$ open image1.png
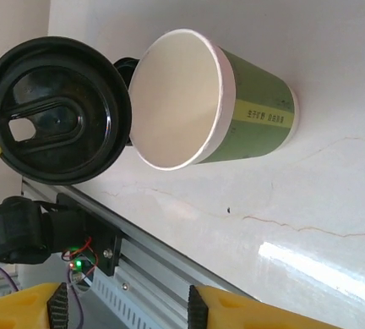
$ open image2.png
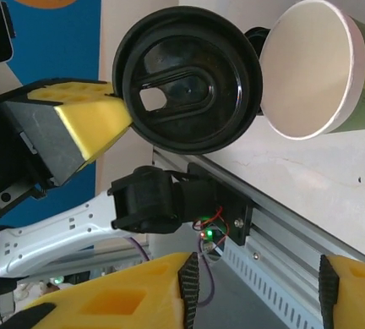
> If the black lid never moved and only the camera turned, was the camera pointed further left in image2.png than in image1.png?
yes
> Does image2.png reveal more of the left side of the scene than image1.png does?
yes
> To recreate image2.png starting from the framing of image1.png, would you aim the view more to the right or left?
left
